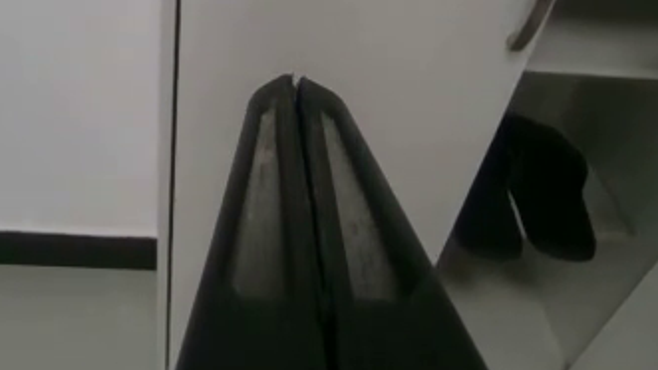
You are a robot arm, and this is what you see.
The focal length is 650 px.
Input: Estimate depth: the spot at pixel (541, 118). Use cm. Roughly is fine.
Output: Roughly 78 cm.
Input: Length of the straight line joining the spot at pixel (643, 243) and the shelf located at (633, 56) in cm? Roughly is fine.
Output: Roughly 20 cm.
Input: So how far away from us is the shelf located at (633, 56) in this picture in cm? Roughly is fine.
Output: Roughly 55 cm.
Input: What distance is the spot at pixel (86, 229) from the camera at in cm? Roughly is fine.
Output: Roughly 83 cm.
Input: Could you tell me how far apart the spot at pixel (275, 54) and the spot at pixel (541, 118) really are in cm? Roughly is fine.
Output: Roughly 48 cm.
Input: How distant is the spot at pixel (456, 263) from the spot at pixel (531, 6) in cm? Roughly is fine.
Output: Roughly 50 cm.
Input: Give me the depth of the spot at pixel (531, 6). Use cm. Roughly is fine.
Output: Roughly 39 cm.
